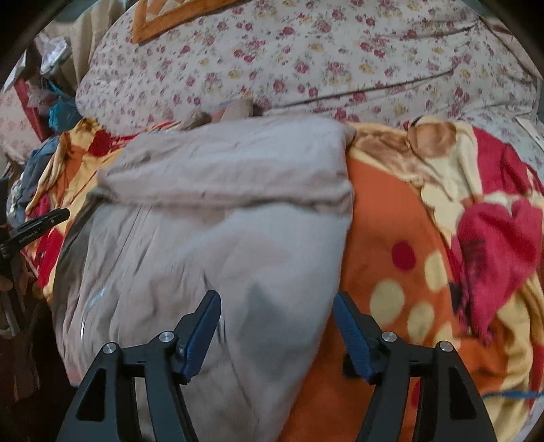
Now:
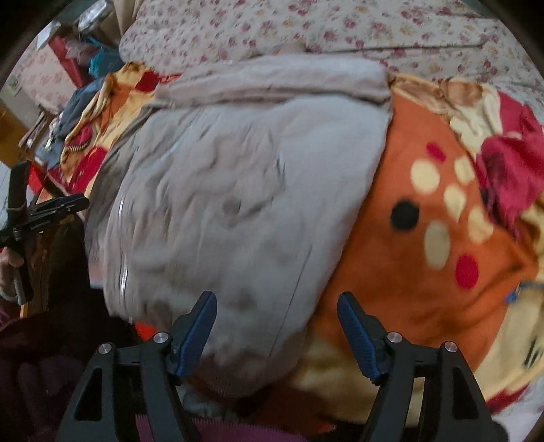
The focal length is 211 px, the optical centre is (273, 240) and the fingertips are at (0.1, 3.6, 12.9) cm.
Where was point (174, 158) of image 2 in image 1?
[117, 291]
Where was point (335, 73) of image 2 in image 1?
[279, 167]
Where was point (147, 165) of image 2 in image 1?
[96, 294]
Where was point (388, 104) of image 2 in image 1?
[347, 201]
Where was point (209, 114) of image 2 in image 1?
[146, 224]
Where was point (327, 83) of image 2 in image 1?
[269, 187]
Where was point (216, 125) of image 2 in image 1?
[153, 247]
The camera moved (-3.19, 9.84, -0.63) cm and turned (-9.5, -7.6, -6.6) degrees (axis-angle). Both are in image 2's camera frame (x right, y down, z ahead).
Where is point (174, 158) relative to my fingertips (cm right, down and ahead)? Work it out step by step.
Match in image 1: (117, 291)
Lens distortion: too large to triangulate
Depth by eye ≈ 20.0 cm
Right of the camera ≈ -10.9 cm
Down from the camera ≈ -9.1 cm
Offset = (right, down, depth) - fingertips = (-10.9, -9.1, 20.0) - (0.1, 3.6, 12.9) = (-11.0, -12.7, 7.1) cm
Between the fingers? no
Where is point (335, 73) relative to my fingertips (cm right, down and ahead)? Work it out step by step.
Match in image 1: (279, 167)
Lens distortion: too large to triangulate
Depth by eye ≈ 17.9 cm
Right of the camera ≈ 7.2 cm
Down from the camera ≈ -19.5 cm
Offset = (right, down, depth) - fingertips = (7.2, -19.5, 17.9) - (0.1, 3.6, 12.9) = (7.1, -23.1, 5.0) cm
Between the fingers? no
